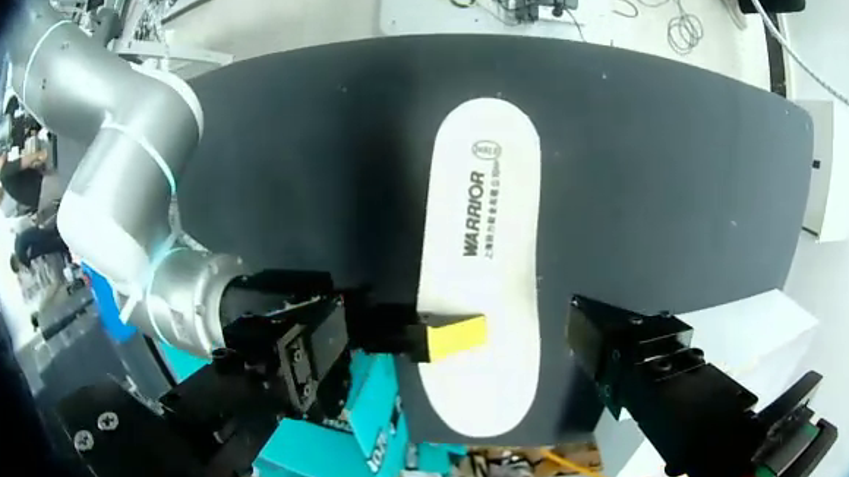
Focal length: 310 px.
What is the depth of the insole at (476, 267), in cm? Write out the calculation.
Actual span: about 7.1 cm
Opposite edges: (420, 267), (536, 267)
Span in the image = 536 - 420 = 116 px
Distance = focal length * actual span / span in the image = 310 * 7.1 / 116 = 19.0 cm
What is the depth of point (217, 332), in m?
0.162
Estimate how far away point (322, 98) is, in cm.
33.7
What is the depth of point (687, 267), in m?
0.343
